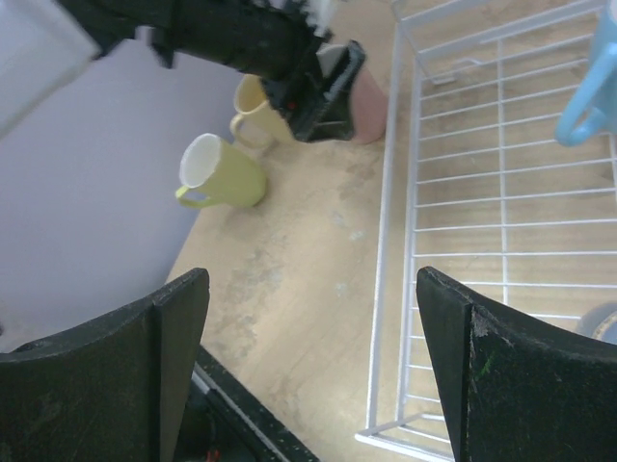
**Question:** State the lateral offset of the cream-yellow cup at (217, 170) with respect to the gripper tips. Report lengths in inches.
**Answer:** Left by 5.0 in.

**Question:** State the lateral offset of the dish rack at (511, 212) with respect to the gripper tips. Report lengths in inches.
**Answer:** Right by 7.9 in.

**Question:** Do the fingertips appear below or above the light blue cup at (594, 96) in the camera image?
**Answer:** Below.

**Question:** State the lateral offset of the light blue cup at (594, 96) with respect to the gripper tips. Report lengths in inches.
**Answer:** Right by 8.1 in.

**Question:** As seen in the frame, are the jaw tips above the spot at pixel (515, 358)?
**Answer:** Yes.

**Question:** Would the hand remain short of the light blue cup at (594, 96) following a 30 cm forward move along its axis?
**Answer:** No.

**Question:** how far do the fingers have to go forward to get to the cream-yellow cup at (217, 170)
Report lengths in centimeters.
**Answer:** 30.2 cm.

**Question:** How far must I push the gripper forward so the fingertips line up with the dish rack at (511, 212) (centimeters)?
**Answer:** 17.6 cm.

